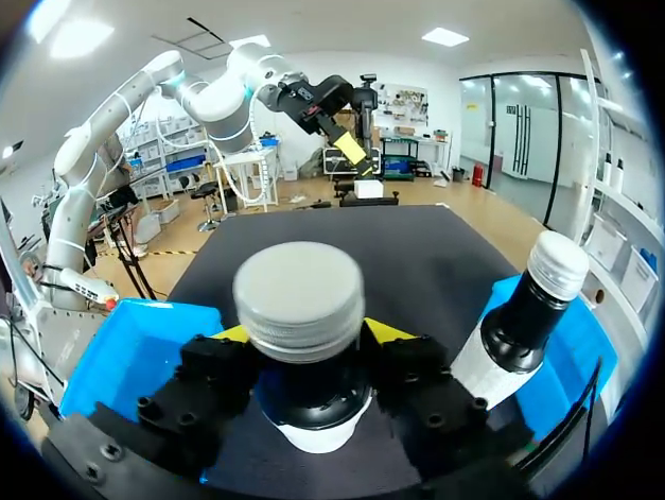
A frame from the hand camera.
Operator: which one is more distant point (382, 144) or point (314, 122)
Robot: point (382, 144)
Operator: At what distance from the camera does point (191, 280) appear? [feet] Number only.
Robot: 1.2
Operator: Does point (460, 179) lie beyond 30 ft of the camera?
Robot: No.
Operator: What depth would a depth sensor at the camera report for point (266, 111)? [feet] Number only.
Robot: 11.2
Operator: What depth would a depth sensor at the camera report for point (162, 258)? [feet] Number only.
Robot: 5.7
